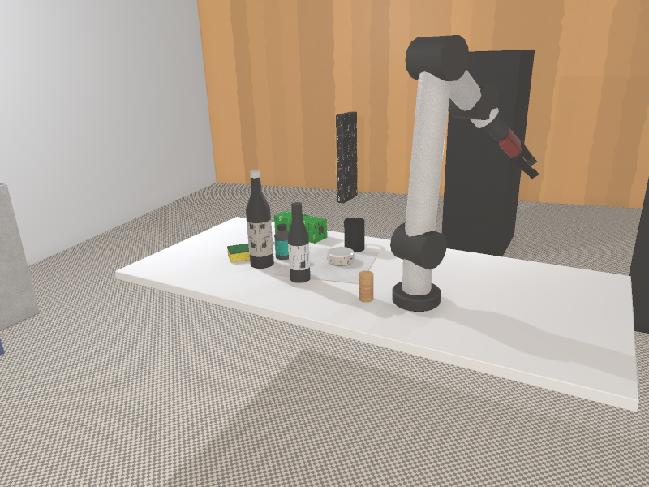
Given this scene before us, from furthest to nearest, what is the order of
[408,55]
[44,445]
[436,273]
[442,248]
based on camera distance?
[44,445] > [436,273] > [442,248] > [408,55]

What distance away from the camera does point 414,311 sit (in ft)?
4.185

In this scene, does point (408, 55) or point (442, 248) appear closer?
point (408, 55)

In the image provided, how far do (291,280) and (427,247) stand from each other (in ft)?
1.433

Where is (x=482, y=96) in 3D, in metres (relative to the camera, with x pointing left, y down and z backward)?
(-0.430, -0.399, -1.362)

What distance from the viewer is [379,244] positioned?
173.3 cm

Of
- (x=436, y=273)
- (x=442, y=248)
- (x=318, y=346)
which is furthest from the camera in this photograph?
(x=318, y=346)

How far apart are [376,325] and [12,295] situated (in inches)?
82.25

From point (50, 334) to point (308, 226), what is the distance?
1.500 metres

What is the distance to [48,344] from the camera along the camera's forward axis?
2.318 m

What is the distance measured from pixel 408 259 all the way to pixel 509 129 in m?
0.525

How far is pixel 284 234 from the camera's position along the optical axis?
1.599 m

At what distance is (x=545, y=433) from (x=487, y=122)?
3.481ft

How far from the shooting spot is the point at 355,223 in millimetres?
1631

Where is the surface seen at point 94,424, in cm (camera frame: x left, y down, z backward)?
(82.8, 65.0, -179.9)

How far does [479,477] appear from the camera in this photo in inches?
59.98

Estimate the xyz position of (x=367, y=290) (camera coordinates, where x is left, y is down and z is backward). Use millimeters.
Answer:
(-112, 123, -1319)

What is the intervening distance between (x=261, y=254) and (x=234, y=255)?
0.379ft

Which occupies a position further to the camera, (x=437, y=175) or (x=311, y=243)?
(x=311, y=243)

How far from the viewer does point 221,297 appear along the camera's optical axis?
4.553 feet

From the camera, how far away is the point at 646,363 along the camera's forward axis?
2.048 m

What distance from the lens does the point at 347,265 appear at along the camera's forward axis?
1.564 meters

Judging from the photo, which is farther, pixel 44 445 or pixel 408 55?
pixel 44 445
